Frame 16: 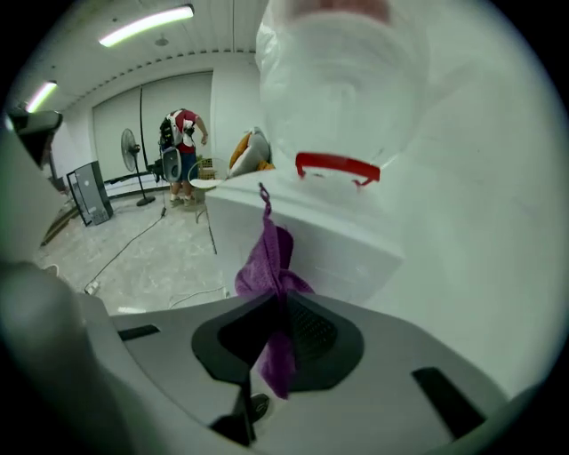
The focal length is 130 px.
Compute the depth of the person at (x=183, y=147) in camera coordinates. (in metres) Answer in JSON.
{"estimate_m": 1.40}
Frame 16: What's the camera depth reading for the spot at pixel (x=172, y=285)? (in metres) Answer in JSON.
{"estimate_m": 0.84}
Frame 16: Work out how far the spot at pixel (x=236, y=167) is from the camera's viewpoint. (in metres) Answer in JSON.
{"estimate_m": 1.65}
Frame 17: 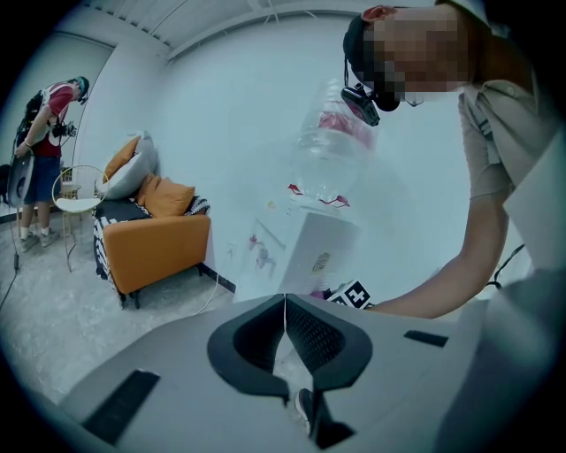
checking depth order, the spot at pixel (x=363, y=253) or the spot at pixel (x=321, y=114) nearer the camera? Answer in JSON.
{"estimate": "spot at pixel (x=321, y=114)"}
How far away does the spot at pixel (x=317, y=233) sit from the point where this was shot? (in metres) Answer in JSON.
{"estimate_m": 0.30}
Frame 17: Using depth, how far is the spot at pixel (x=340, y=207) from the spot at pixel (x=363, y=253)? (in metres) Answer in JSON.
{"estimate_m": 0.42}
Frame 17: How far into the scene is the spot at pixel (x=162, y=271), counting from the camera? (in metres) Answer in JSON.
{"estimate_m": 0.67}
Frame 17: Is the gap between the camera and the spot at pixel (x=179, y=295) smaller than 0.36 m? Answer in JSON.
{"estimate": false}
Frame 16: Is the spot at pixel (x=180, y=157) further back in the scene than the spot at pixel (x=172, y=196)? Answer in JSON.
{"estimate": false}
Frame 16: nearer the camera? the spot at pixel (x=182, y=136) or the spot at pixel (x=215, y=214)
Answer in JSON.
{"estimate": "spot at pixel (x=215, y=214)"}
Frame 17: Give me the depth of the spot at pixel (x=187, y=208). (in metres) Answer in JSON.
{"estimate_m": 0.87}
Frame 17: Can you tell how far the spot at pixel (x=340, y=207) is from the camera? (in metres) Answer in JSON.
{"estimate_m": 0.41}
